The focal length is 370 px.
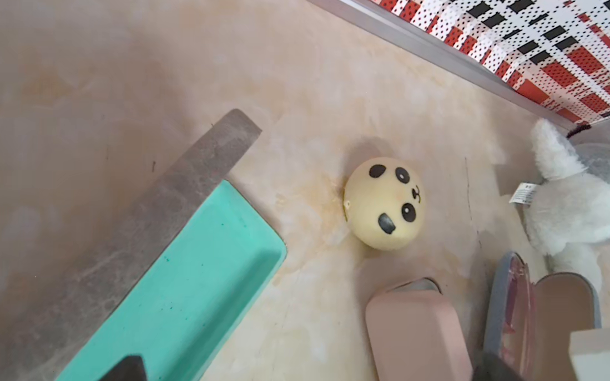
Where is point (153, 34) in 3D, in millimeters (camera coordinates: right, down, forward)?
(-98, -95, 238)

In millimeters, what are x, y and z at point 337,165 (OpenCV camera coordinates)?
(26, -20, 303)

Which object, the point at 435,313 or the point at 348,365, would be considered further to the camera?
the point at 348,365

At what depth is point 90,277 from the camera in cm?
12.4

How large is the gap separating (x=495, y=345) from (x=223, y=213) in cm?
26.2

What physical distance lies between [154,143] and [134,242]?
107 millimetres

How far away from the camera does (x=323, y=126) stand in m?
0.30

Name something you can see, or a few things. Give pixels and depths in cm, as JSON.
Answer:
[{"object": "teal-lined case", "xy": [172, 294], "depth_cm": 21.4}, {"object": "panda ball", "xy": [386, 203], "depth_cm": 27.1}]

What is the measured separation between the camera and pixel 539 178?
0.42 meters

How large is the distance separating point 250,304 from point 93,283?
111 millimetres

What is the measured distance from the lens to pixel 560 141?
0.39 meters

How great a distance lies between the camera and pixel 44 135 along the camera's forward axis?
19.5 cm

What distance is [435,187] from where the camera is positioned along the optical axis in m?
0.37

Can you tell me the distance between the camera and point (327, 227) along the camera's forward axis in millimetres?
286

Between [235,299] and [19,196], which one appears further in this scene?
[235,299]

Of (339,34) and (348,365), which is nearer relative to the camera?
(348,365)

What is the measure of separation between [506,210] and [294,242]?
288 millimetres

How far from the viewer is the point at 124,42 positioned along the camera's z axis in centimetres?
22.7
